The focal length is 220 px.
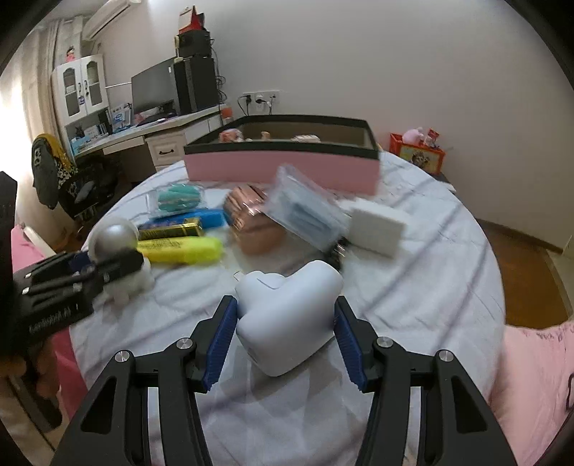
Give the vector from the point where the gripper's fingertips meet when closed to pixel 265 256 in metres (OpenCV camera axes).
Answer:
(-0.015, -0.027, 0.055)

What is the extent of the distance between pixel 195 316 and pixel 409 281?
0.531 feet

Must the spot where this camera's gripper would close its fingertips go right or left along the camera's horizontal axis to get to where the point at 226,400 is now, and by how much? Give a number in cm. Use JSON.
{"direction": "left", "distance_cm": 3.2}

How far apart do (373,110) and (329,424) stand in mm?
1454

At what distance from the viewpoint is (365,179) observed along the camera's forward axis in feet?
0.804

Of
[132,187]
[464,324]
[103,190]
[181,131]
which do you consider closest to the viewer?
[464,324]

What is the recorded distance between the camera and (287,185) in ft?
0.496

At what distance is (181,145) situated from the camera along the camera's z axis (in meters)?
0.997

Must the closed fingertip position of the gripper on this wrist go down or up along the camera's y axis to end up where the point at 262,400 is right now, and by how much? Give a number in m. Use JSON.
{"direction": "down", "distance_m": 0.047}

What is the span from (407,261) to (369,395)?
4.60 inches

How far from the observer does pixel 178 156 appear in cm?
104.5

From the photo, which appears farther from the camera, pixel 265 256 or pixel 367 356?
pixel 265 256

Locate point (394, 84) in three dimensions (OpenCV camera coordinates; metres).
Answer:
(0.663, -0.958, 0.924)

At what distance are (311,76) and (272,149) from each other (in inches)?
47.66

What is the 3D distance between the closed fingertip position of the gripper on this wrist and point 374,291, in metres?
0.069

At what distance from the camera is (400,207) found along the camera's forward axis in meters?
0.229

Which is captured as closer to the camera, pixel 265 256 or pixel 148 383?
pixel 148 383

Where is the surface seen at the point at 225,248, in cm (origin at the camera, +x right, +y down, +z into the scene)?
(-5.0, 0.3, 19.3)

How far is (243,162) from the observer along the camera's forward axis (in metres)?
0.276

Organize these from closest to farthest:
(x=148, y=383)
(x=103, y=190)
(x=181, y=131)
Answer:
(x=148, y=383)
(x=181, y=131)
(x=103, y=190)

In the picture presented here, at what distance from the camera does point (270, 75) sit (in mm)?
1085

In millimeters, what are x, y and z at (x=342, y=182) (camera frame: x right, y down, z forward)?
(73, -78, 257)

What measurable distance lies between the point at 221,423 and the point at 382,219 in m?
0.175

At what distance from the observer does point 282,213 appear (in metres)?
0.153

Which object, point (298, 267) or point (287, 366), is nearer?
point (287, 366)

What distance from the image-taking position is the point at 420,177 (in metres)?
0.291

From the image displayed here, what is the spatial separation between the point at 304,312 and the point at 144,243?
17.5 cm
